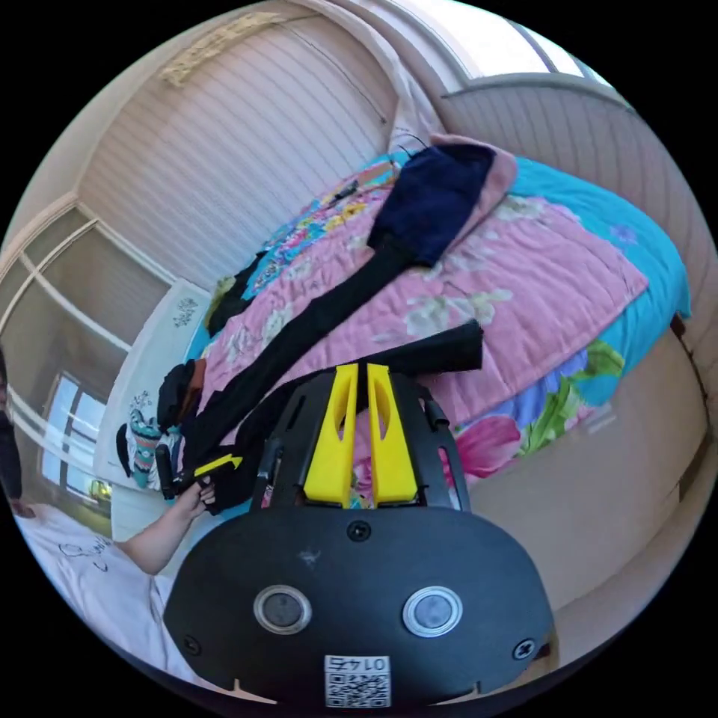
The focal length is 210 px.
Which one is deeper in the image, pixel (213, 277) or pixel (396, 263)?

pixel (213, 277)

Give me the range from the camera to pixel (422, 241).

roughly 0.376 meters

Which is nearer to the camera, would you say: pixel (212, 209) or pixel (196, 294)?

pixel (212, 209)

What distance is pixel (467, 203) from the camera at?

roughly 0.324 meters

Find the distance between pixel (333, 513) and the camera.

roughly 0.048 meters

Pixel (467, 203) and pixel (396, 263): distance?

roughly 0.211 meters

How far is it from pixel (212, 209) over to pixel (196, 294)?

roughly 0.897 meters

